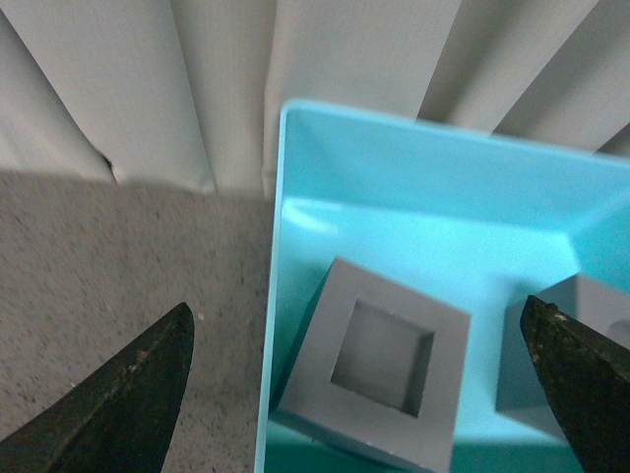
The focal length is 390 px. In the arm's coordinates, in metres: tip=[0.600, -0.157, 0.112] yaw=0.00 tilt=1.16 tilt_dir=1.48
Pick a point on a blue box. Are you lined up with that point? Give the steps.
Blue box: pixel (475, 219)
Where the gripper would land if lowered vertically: (287, 409)
Gap right in the image: about 0.184 m
Gap up in the image: about 0.196 m
Image right, in the arm's axes = (cos(yaw), sin(yaw)) = (cos(0.00), sin(0.00)) = (1.000, 0.000)
Image up, in the arm's axes = (-sin(yaw), cos(yaw)) = (0.000, 1.000)
Move = gap right * image right + gap up * image up = 0.184 * (1.000, 0.000) + 0.196 * (0.000, 1.000) = (0.184, 0.196) m
Goal = tip + move = (0.600, -0.157) + (0.184, 0.196) = (0.784, 0.039) m
Length of the move = sqrt(0.184^2 + 0.196^2) = 0.269 m
Lined up (within 0.02 m)? 0.269 >= 0.02, so no
